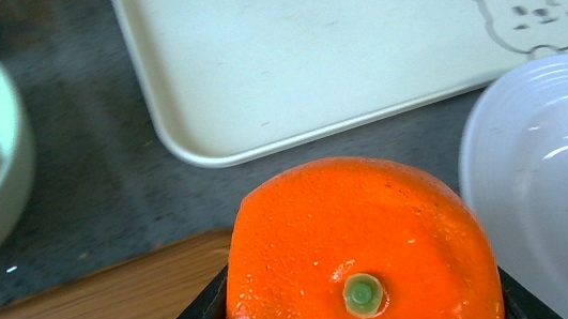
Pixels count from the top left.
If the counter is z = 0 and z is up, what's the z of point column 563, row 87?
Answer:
Its height is 1.1 inches.
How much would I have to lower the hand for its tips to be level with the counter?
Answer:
I'd estimate 4.1 inches.
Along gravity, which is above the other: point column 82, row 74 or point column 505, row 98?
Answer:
Point column 505, row 98 is higher.
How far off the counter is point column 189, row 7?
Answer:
It's 0.0 inches up.
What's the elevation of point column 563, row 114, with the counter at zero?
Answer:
It's 0.7 inches up.
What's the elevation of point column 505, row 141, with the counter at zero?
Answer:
Its height is 1.1 inches.
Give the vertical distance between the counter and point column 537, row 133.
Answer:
Its height is 0.7 inches.
